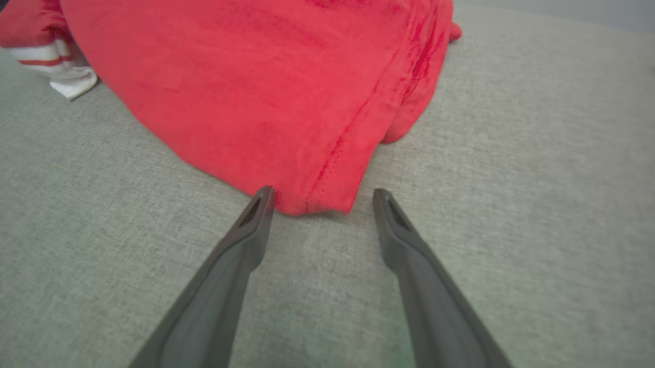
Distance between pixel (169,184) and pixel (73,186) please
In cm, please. Around 5.5 centimetres, point to point.
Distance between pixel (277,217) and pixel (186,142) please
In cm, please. Around 6.2 centimetres, point to point.
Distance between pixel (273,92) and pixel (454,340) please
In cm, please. Around 12.3 centimetres, point to point.
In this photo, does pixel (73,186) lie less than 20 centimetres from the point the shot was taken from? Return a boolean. True
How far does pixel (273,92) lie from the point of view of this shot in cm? It's roughly 12.8 centimetres from the lens.
